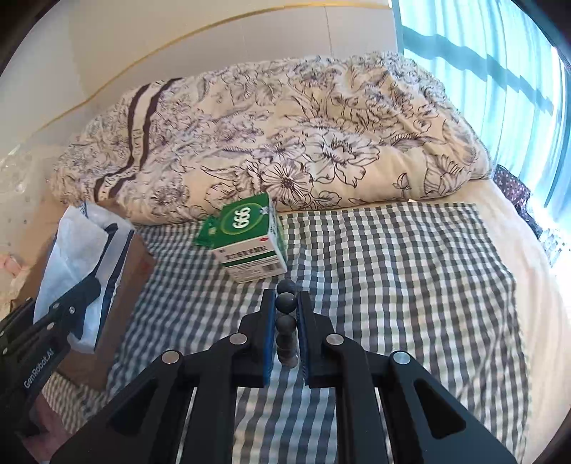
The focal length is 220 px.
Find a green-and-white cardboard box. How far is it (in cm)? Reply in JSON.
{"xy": [248, 247], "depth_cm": 26.1}
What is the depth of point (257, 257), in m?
0.27
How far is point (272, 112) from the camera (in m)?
0.48
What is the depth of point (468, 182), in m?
0.35
